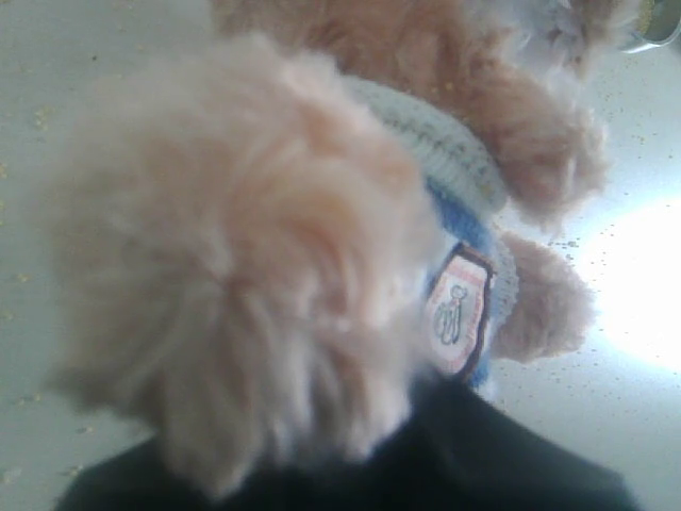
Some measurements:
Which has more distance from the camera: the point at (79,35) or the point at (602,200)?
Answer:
point at (602,200)
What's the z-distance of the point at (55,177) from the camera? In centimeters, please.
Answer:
17.8
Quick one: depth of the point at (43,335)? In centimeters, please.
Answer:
17.4
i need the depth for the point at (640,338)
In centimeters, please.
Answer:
41.4
